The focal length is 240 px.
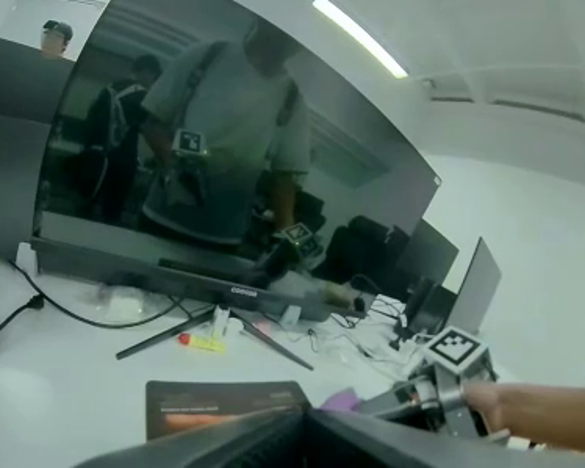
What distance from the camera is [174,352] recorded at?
305 millimetres

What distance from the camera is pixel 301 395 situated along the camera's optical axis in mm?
317

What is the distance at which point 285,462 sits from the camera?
0.069 meters

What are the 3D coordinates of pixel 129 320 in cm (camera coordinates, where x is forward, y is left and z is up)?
(31.2, 25.9, -12.2)

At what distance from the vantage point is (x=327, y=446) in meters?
0.069

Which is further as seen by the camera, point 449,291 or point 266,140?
point 449,291

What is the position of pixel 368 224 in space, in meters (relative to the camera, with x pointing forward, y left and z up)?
(0.435, -0.141, 0.020)

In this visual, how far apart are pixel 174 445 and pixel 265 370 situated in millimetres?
341

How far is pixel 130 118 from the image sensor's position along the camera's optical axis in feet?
0.790

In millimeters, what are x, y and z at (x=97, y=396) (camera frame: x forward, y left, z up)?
(179, 224, -167)

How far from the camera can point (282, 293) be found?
404 millimetres

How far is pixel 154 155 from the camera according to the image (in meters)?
0.264

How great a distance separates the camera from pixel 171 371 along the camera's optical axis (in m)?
0.267

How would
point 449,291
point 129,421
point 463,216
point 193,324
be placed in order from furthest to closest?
point 463,216 → point 449,291 → point 193,324 → point 129,421

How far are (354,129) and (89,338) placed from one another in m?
0.495

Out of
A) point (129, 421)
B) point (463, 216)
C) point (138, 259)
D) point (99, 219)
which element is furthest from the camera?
point (463, 216)

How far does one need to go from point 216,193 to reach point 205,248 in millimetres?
77

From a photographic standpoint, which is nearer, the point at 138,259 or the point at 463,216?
the point at 138,259

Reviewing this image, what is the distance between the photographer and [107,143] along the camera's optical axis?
0.778 ft

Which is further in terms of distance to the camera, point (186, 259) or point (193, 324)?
point (193, 324)

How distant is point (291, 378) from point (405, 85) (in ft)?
13.630

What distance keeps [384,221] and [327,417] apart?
1.371 ft

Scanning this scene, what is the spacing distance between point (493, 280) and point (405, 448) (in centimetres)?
126.5
